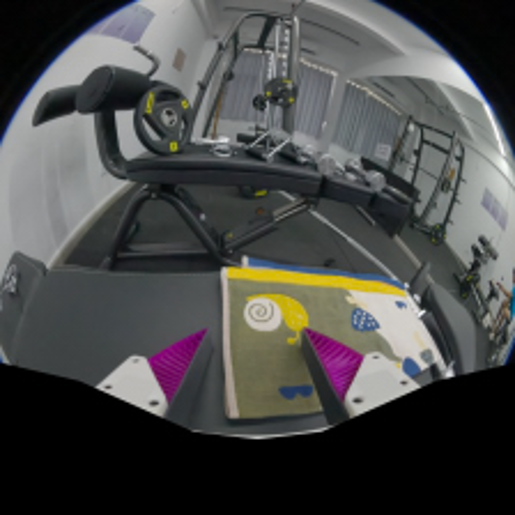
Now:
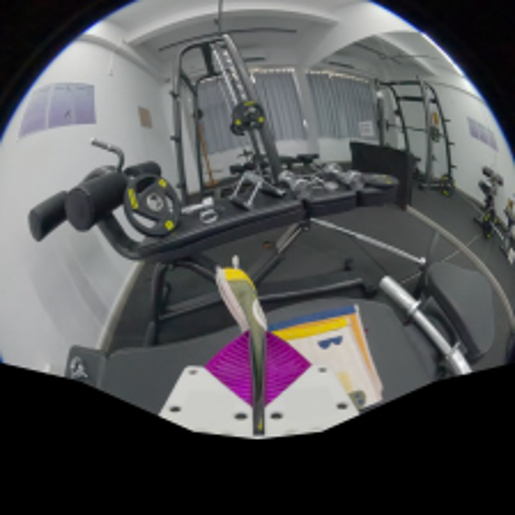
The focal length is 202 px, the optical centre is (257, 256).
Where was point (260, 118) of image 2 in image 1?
[291, 98]
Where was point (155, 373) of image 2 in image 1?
[98, 308]
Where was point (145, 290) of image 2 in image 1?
[112, 223]
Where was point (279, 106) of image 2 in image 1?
[306, 100]
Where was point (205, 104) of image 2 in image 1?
[239, 71]
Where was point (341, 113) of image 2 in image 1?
[362, 130]
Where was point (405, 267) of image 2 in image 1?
hidden
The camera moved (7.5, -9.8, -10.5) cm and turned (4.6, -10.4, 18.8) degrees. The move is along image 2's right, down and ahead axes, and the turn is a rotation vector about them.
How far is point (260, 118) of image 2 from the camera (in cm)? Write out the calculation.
In image 1: (291, 98)
Lens distortion: too large to triangulate
Depth ≈ 161.4 cm
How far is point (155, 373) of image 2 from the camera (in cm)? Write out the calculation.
In image 1: (98, 308)
Lens distortion: too large to triangulate
Depth ≈ 30.9 cm
